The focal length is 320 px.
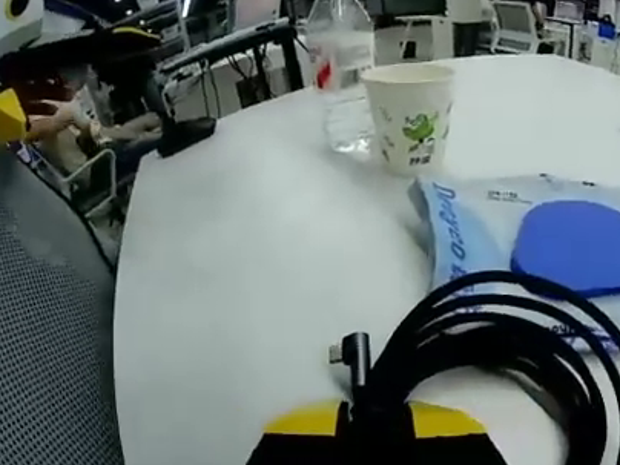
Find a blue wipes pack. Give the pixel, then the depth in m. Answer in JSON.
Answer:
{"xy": [574, 247], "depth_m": 0.134}

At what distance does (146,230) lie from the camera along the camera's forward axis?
0.29 m

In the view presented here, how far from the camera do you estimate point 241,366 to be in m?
0.15

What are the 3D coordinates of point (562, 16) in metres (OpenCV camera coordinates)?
(2.434, -2.441, 2.057)

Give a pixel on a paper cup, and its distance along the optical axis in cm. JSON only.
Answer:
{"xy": [410, 115], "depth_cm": 20.7}

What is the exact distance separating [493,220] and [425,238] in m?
0.04

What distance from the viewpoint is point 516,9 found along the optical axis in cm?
187.5

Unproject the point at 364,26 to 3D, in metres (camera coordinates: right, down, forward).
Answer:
(0.037, -0.180, 0.239)

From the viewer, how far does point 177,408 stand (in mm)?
137

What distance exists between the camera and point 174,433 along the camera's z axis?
0.13 metres

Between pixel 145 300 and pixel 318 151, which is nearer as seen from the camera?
pixel 145 300

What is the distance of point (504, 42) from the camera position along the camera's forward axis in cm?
222.1

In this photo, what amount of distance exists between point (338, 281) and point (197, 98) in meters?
1.76

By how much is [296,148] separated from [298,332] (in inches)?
9.22

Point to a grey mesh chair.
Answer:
(2,362)

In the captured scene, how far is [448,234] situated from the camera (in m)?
0.15

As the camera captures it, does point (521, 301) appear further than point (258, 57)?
No

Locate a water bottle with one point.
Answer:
(336, 48)

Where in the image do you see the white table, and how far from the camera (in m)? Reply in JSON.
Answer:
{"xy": [244, 255], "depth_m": 0.218}

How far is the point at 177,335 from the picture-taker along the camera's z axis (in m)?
0.18

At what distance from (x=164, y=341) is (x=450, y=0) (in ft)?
12.95
